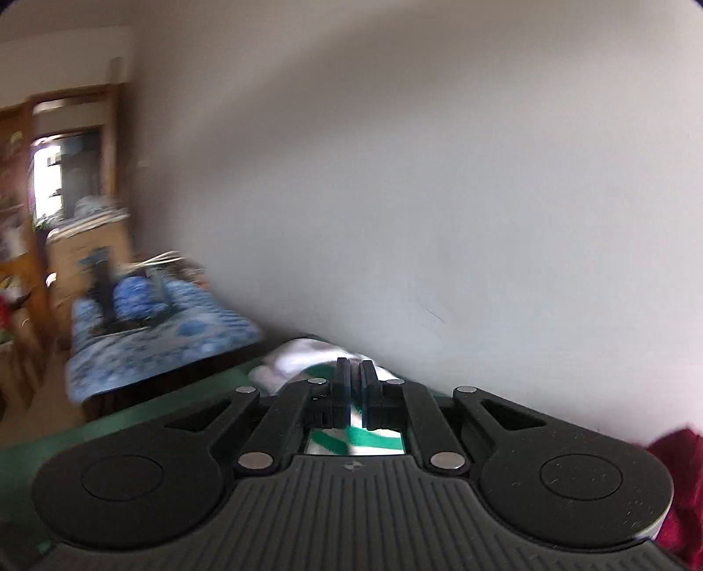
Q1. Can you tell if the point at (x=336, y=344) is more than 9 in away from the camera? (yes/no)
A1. Yes

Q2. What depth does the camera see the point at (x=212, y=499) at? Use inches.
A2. 1.8 in

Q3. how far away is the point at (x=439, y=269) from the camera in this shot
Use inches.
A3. 15.4 in

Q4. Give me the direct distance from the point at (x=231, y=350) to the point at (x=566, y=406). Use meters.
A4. 0.660 m

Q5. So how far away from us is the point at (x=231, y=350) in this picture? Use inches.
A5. 27.7 in

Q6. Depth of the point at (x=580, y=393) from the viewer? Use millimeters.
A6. 280 mm

